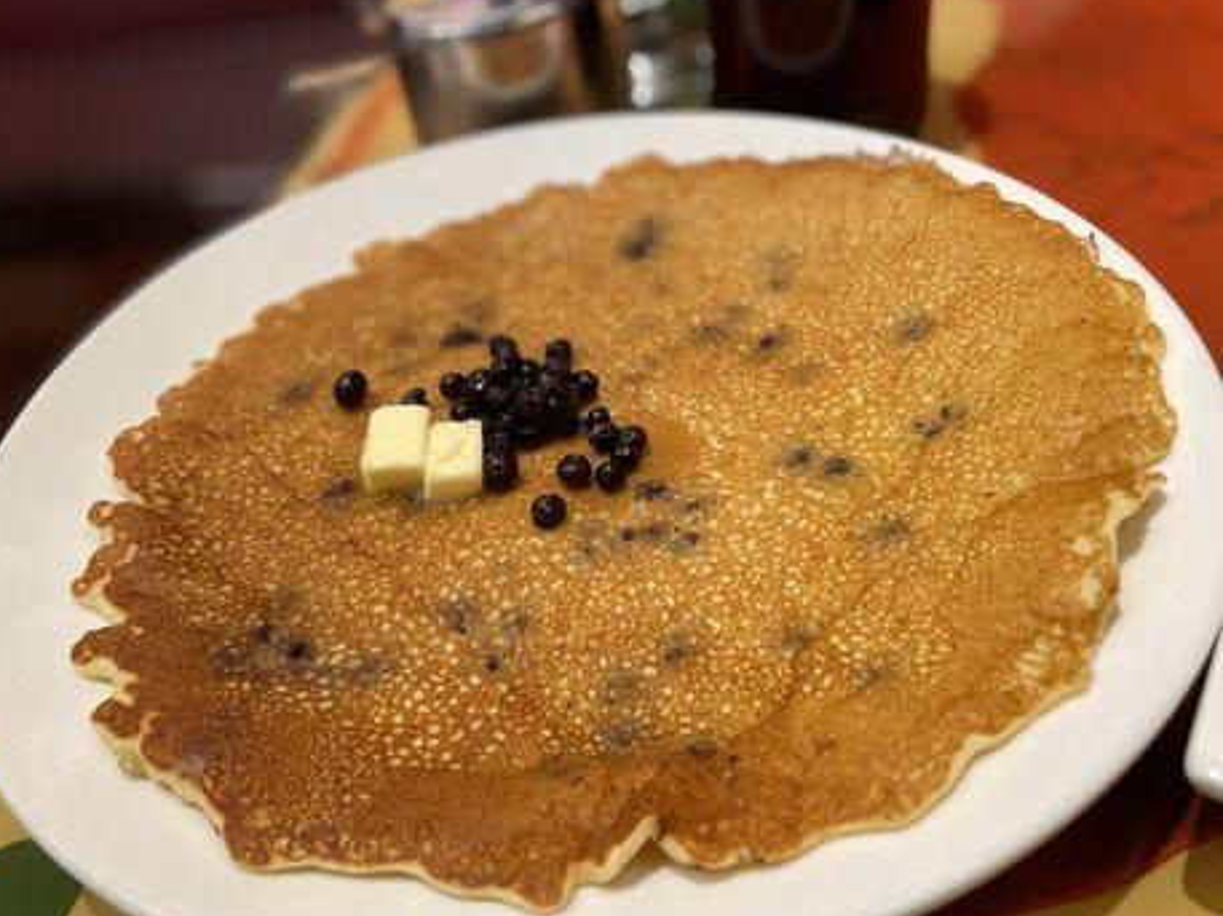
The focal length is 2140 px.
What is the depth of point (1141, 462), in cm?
43.9
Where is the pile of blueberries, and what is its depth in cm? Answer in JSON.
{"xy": [531, 419], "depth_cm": 49.9}
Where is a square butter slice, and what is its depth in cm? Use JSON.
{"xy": [394, 451], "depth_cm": 49.2}
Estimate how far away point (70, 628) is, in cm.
47.5
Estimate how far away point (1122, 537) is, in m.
0.437
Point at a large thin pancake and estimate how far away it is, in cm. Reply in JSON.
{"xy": [670, 601], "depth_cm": 45.2}
